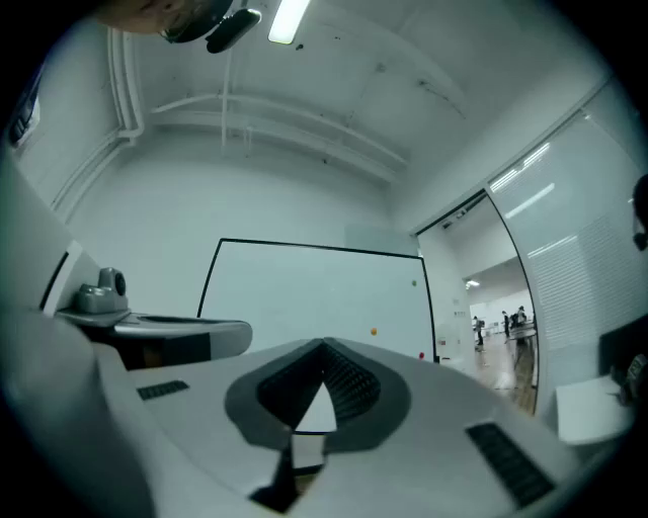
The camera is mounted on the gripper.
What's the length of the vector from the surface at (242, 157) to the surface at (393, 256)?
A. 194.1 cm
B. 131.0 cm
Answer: A.
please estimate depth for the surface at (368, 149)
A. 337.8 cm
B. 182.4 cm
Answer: B.
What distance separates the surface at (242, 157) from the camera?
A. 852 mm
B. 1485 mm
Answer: B.
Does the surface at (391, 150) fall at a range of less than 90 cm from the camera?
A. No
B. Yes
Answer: A.
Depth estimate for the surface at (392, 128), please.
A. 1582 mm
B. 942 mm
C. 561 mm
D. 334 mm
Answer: A.
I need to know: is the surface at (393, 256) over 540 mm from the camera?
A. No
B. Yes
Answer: B.
